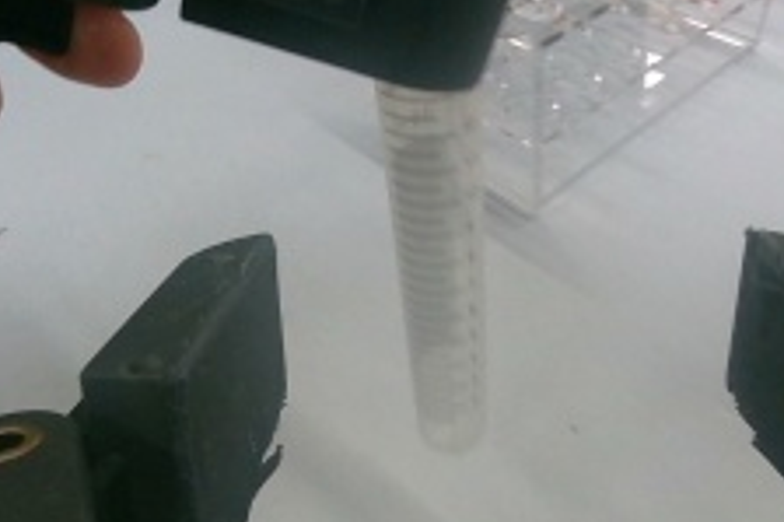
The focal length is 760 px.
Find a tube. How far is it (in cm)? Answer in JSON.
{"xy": [442, 268], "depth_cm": 13.6}
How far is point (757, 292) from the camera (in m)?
0.097
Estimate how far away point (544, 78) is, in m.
0.251
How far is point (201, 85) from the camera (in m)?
0.359
